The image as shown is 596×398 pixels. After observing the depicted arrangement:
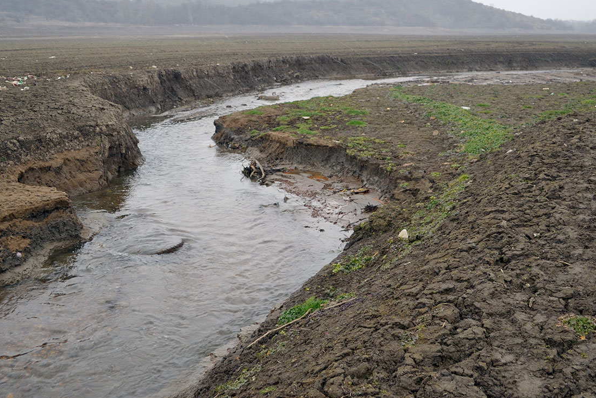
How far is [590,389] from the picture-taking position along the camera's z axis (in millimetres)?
3477

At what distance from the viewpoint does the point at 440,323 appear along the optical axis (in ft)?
14.5

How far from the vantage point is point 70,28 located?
243ft

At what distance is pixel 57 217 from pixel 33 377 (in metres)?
3.86

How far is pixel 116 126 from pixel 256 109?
5894mm

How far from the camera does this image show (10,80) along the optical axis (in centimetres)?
1752

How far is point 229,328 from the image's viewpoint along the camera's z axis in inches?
279

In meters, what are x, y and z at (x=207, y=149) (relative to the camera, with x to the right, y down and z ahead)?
(-2.95, -1.63, 15.98)

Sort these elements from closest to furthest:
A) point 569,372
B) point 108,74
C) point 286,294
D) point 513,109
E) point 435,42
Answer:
1. point 569,372
2. point 286,294
3. point 513,109
4. point 108,74
5. point 435,42

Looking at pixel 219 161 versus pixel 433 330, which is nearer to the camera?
pixel 433 330

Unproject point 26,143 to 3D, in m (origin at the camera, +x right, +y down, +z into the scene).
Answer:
(-6.24, -1.30, 11.39)

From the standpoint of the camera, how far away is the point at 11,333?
6.93m

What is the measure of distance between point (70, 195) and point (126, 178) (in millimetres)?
1819

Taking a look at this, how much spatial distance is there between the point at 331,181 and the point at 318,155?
4.54 ft

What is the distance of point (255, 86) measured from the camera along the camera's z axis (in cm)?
2864

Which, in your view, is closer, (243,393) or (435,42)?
(243,393)

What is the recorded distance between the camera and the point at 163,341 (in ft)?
22.3

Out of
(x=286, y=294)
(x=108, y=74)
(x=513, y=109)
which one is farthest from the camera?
(x=108, y=74)

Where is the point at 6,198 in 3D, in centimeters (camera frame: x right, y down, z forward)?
(-538, -3, 919)

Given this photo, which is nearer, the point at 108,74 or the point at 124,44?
the point at 108,74

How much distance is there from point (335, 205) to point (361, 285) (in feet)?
15.1

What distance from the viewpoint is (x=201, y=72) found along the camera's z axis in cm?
2560

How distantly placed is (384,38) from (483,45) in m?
16.4
